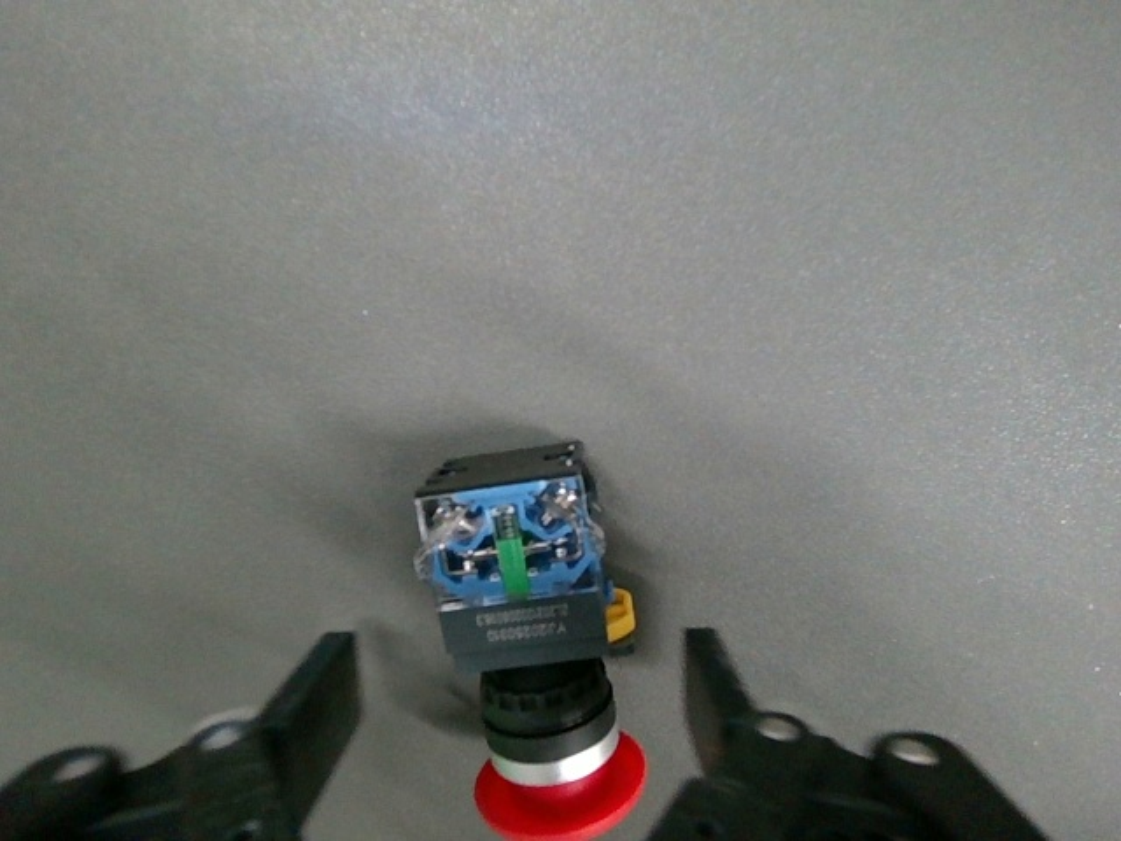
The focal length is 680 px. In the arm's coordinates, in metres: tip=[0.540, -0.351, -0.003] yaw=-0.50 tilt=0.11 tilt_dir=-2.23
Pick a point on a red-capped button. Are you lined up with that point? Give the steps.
Red-capped button: pixel (515, 598)
Where the gripper would land: (523, 684)
Error right in the image ≈ 0.002 m
Error up in the image ≈ 0.034 m
Image right, in the arm's axes = (cos(yaw), sin(yaw)) = (cos(-0.50), sin(-0.50)) = (0.878, -0.479)
Image up, in the arm's axes = (-sin(yaw), cos(yaw)) = (0.479, 0.878)
Move = error right * image right + error up * image up = 0.002 * (0.878, -0.479) + 0.034 * (0.479, 0.878) = (0.018, 0.029) m
Target = tip + move = (0.540, -0.351) + (0.018, 0.029) = (0.558, -0.322) m
Distance to move = sqrt(0.018^2 + 0.029^2) = 0.034 m
Lined up (within 0.02 m)? 0.034 >= 0.02, so no
